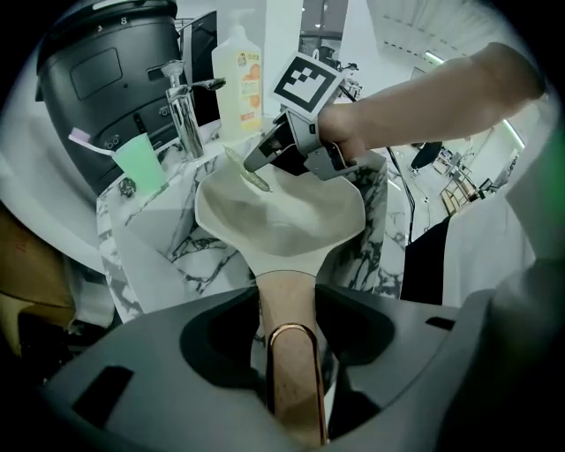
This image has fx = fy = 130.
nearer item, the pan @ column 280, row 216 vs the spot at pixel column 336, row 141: The spot at pixel column 336, row 141.
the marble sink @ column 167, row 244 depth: 0.241 m.
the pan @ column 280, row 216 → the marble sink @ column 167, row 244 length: 0.269 m.
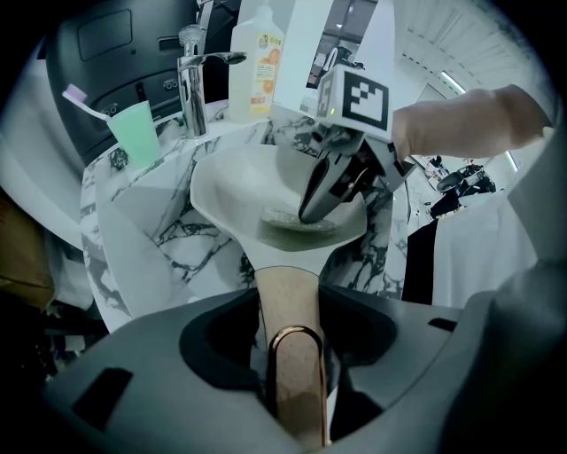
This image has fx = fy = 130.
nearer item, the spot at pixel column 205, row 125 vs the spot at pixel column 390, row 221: The spot at pixel column 390, row 221.
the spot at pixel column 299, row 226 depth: 0.198 m.
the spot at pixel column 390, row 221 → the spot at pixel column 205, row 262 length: 0.298 m.
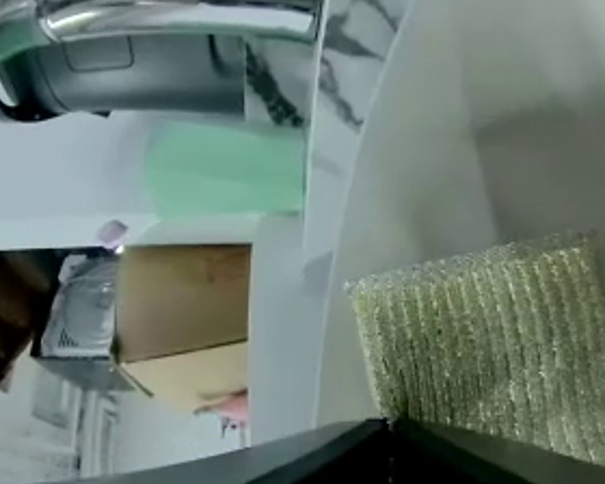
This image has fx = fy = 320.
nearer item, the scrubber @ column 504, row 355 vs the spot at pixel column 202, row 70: The scrubber @ column 504, row 355.
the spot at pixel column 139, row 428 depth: 2.625 m.
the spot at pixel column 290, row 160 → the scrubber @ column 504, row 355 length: 0.157 m.
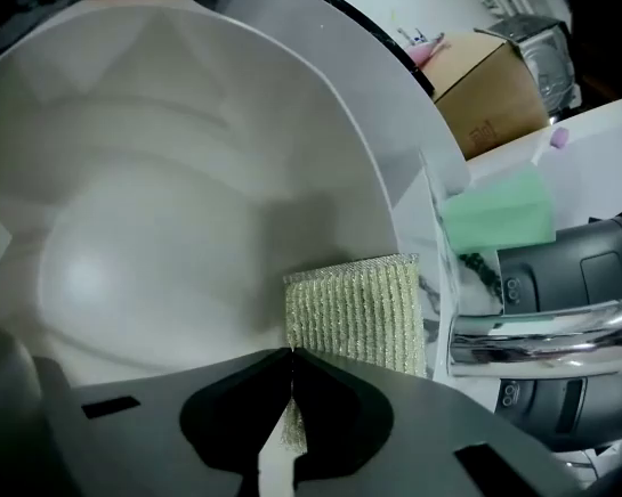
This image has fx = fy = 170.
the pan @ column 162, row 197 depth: 0.099 m.
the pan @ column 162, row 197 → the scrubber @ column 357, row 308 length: 0.161 m.
